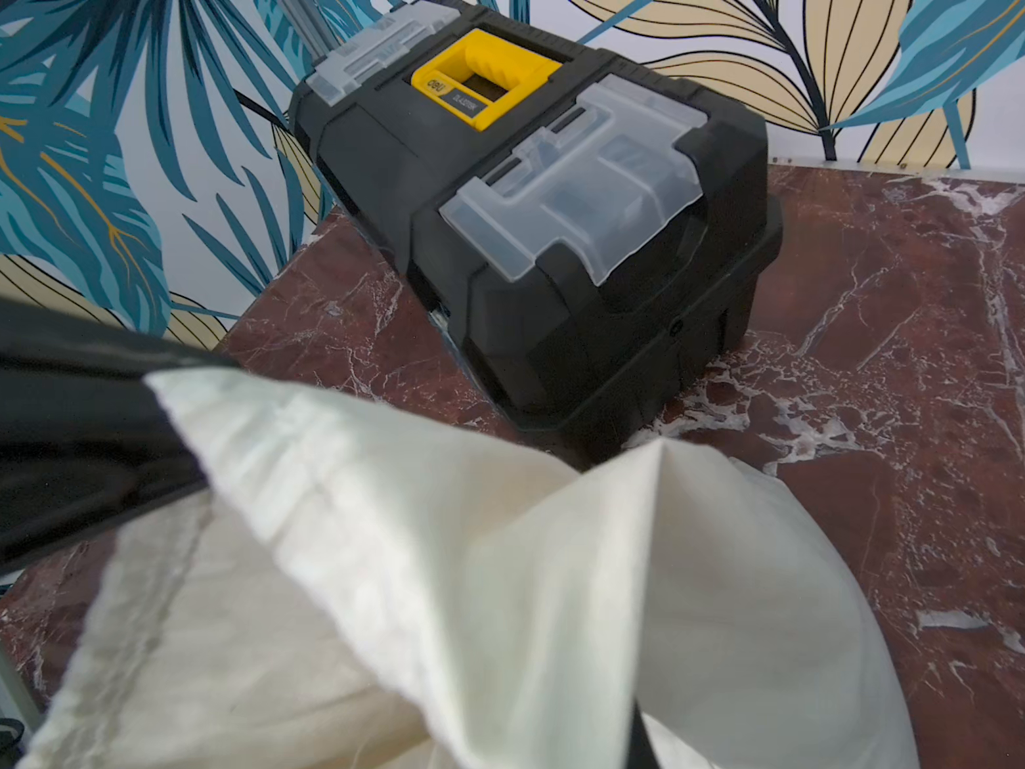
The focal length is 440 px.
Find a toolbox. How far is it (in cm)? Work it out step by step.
Location: (551, 178)
Edges: (416, 296), (696, 83)
Apparent size = √((696 - 416)² + (296 - 83)²) = 352 px
True size ≈ 19.2 cm
Distance = focal length · true size / apparent size = 440 · 19.2 / 352 = 24.0 cm
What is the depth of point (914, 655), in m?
0.25
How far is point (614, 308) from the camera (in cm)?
22.7
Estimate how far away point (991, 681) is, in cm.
23.5
